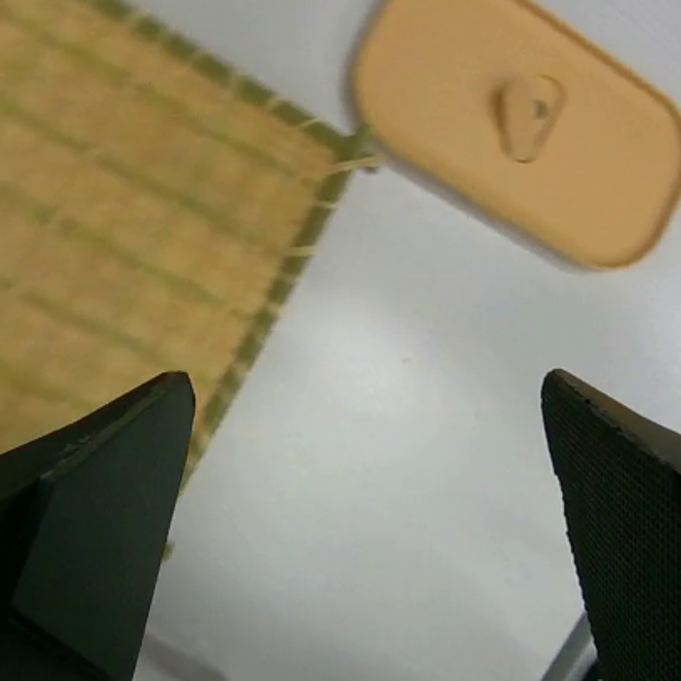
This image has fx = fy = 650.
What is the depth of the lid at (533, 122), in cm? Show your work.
Physical size ≈ 18.9 cm
Edge pixels: (376, 19), (672, 214)
Size in pixels = sqrt((672 - 376)^2 + (214 - 19)^2) = 354 px
Depth = focal length * physical size / size in pixels = 650 * 18.9 / 354 = 34.7 cm
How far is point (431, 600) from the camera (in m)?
0.342
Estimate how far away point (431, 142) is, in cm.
32.0
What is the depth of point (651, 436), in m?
0.103
